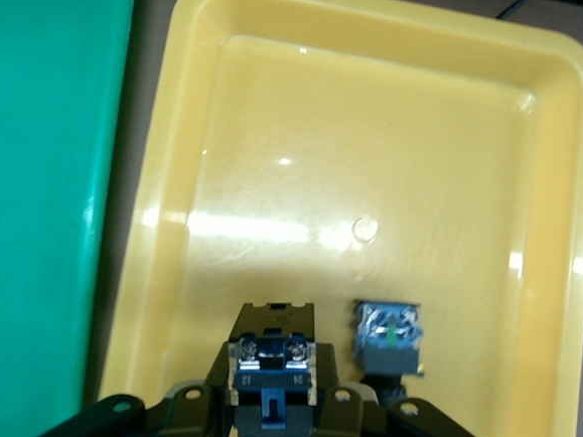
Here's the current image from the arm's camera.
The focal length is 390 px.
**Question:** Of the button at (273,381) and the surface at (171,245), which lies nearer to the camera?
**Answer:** That's the button at (273,381).

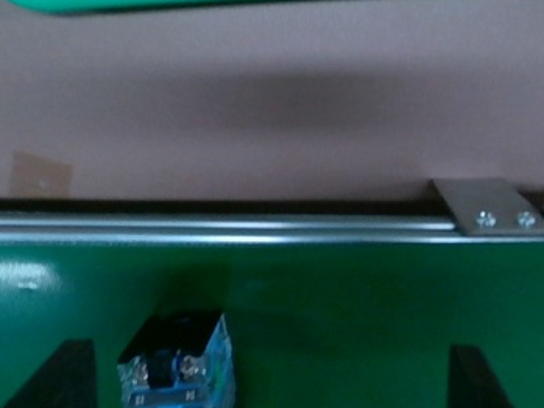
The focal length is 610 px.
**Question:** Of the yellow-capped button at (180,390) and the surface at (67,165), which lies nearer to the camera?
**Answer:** That's the yellow-capped button at (180,390).

